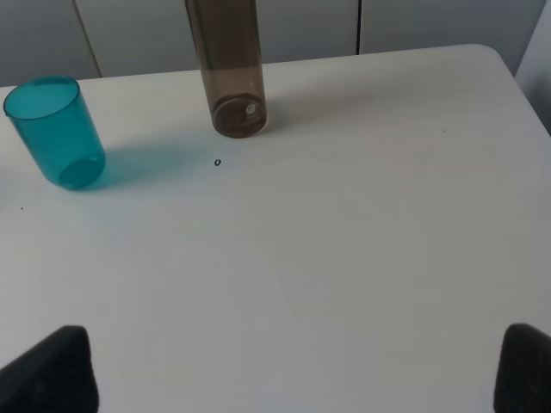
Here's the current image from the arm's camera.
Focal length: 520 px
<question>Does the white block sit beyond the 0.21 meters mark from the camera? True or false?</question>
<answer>The camera can't see the white block from here.</answer>
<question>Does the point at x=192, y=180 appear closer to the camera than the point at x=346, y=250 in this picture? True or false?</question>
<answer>False</answer>
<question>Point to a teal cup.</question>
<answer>x=58, y=131</answer>
